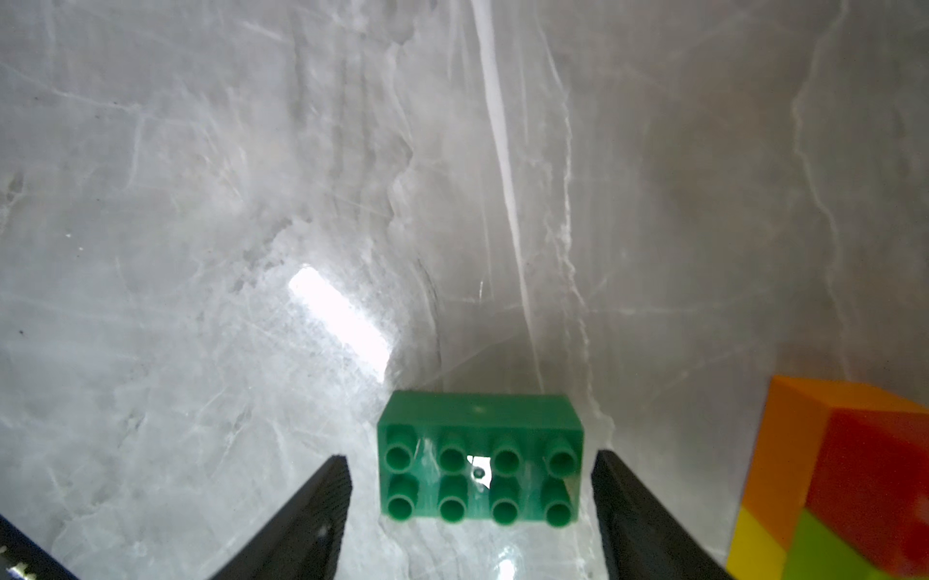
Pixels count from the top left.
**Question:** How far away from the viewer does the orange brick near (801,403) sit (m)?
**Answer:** 0.102

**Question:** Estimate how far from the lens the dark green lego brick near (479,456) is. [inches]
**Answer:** 3.9

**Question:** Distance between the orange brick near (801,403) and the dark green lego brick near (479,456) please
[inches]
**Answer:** 4.0

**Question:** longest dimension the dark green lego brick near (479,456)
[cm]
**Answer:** 6.0

